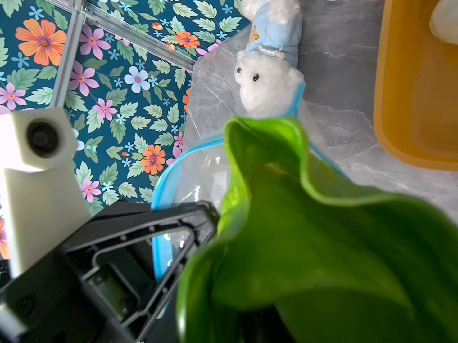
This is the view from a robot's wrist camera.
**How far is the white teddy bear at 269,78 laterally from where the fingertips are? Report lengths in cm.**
right by 9

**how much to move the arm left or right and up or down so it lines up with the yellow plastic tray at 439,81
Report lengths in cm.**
right by 27, then up by 5

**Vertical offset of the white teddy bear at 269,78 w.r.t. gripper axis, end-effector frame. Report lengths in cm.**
up by 3

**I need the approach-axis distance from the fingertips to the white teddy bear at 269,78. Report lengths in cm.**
32

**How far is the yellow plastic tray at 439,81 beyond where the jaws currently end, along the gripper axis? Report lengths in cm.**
20

